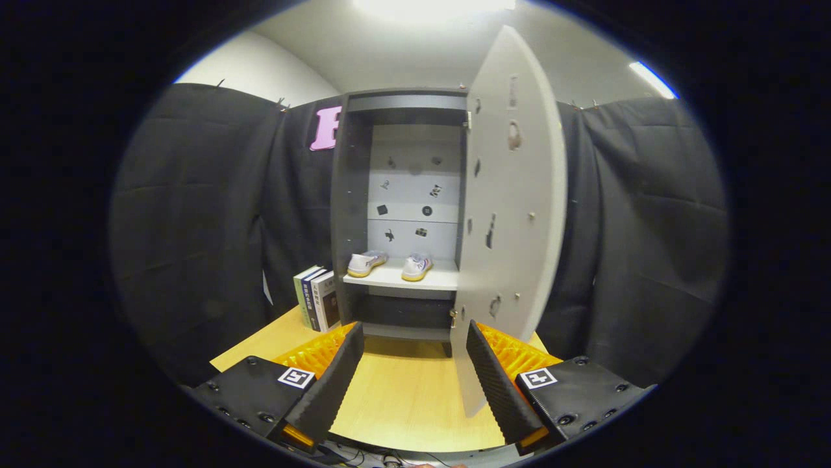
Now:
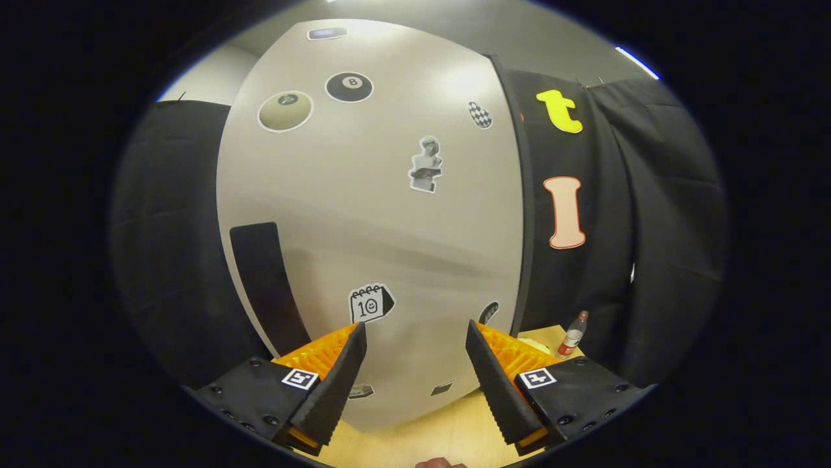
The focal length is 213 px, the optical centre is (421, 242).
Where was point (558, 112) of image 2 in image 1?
hidden
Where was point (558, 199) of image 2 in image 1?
hidden
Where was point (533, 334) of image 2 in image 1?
hidden
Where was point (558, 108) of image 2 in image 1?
hidden
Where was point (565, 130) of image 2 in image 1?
hidden
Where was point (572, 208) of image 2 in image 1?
hidden
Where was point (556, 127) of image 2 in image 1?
hidden
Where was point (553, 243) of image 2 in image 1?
hidden
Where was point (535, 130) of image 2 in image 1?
hidden
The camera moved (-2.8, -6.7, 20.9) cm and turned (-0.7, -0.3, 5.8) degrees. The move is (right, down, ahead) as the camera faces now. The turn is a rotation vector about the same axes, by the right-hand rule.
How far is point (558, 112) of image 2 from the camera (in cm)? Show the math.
Same point in image 1: hidden, so can't triangulate
Depth by eye ≈ 60.8 cm
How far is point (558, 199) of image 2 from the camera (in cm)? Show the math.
Same point in image 1: hidden, so can't triangulate
Depth by eye ≈ 68.1 cm
